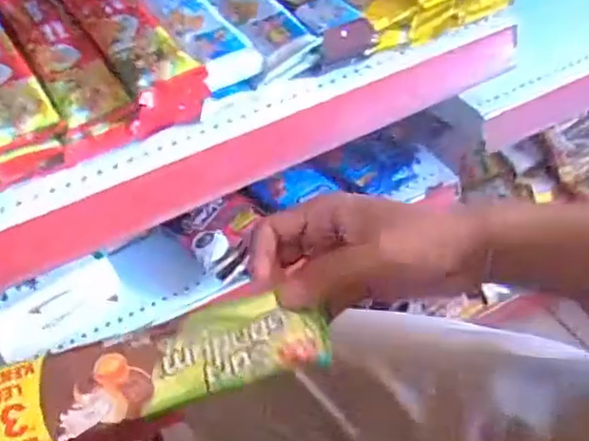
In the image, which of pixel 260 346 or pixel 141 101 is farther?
pixel 141 101

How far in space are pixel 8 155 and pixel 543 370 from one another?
40.6 cm

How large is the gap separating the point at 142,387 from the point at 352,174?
46.0 cm

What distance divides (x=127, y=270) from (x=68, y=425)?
0.346 m

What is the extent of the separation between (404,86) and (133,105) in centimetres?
24.1

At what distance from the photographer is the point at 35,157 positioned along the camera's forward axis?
44.1 centimetres

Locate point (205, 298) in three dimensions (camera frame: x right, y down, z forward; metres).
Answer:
(-0.093, 0.080, 0.637)

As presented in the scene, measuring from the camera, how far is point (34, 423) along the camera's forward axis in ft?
0.963

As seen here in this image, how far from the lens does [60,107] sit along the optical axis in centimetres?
45.3

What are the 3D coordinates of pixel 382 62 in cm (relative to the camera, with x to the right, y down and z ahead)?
(7.5, -14.0, 56.8)

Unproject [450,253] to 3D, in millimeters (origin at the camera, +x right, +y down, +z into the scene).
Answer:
(82, 18, 352)

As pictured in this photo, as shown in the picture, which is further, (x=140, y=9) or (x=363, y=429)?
(x=140, y=9)

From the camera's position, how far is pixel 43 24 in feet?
1.686

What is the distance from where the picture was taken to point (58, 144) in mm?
447

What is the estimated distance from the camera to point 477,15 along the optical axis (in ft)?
1.904

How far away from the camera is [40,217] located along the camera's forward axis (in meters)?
0.444

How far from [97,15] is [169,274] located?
0.872 feet

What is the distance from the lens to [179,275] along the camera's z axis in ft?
2.124

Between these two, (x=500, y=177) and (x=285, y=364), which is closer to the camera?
(x=285, y=364)

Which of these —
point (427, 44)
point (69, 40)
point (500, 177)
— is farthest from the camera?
point (500, 177)

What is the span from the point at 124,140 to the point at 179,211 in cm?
6.9

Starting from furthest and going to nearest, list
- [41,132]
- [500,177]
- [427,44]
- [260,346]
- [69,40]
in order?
[500,177]
[427,44]
[69,40]
[41,132]
[260,346]

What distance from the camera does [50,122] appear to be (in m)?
0.442
